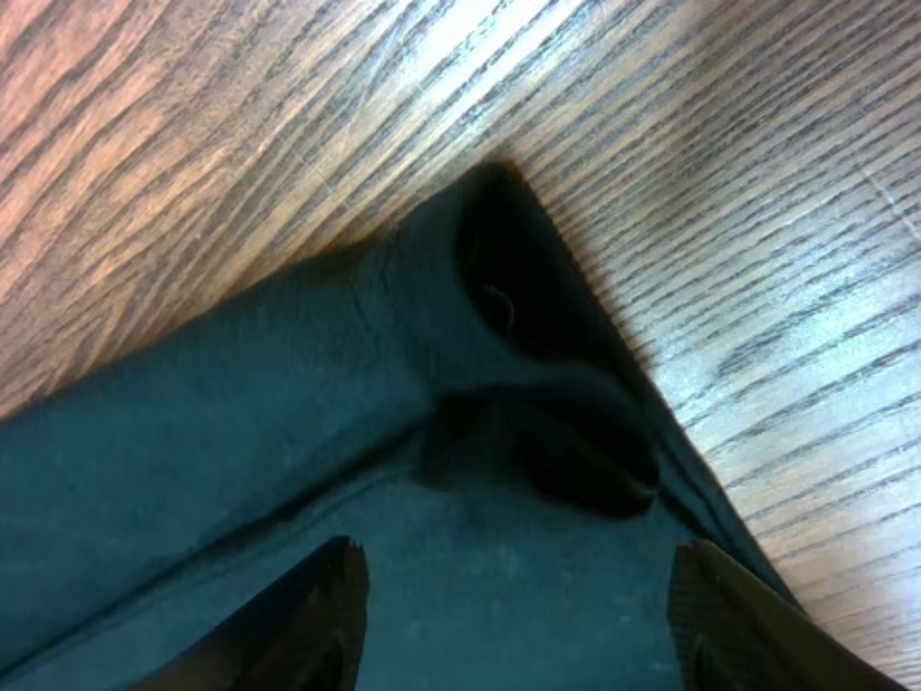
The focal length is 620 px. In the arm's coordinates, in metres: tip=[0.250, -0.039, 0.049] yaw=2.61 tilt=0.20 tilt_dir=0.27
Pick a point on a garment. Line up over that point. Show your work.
Garment: at (403, 404)
Going straight down, the gripper lands at: (552, 365)
Error right in the image ≈ -0.036 m
Error up in the image ≈ -0.015 m
Image right, in the arm's axes = (cos(yaw), sin(yaw)) = (cos(2.61), sin(2.61)) = (-0.862, 0.507)
Image up, in the arm's axes = (-sin(yaw), cos(yaw)) = (-0.507, -0.862)
Move = error right * image right + error up * image up = -0.036 * (-0.862, 0.507) + (-0.015) * (-0.507, -0.862) = (0.039, -0.005) m
New position = tip + move = (0.250, -0.039) + (0.039, -0.005) = (0.289, -0.044) m
Distance to move = sqrt(0.039^2 + (-0.005)^2) = 0.039 m
Lined up to begin with (within 0.02 m)? 0.039 >= 0.02, so no
